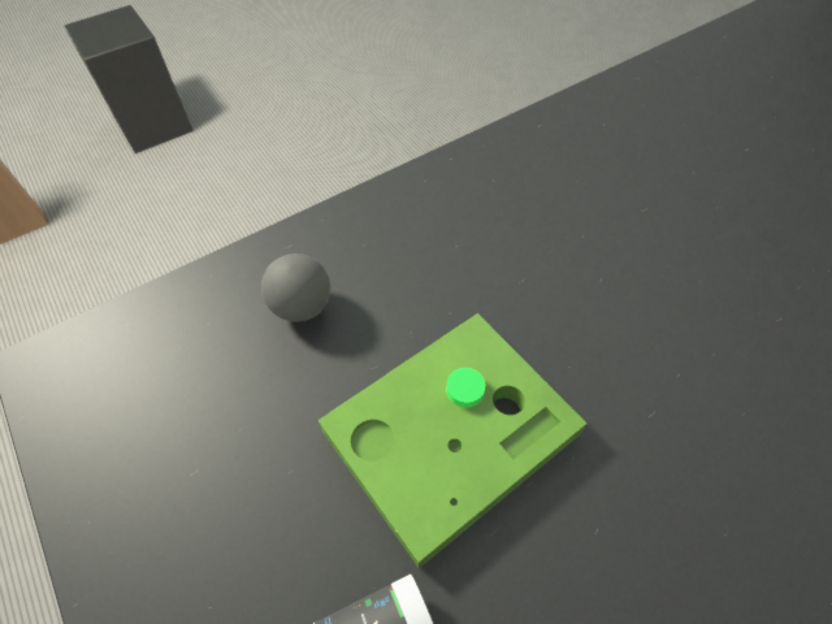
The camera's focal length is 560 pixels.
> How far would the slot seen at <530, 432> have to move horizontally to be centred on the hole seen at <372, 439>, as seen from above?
0.133 m.
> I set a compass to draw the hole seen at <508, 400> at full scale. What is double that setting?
0.028 m.
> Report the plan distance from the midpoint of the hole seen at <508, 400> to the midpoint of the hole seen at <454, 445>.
0.064 m.
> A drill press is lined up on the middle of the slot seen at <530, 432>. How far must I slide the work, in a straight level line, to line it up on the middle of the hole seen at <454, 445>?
0.065 m.
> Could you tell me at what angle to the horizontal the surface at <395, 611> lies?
18 deg.
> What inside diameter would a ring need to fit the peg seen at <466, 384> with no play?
0.033 m.
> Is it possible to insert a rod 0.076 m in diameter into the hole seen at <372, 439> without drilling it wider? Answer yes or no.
No.
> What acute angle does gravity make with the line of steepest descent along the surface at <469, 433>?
90 deg.
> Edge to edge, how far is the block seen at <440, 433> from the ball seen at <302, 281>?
0.095 m.
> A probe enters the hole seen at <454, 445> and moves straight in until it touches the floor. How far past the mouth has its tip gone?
0.007 m.
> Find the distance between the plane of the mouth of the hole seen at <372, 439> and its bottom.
0.006 m.
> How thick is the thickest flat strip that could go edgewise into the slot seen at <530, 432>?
0.018 m.
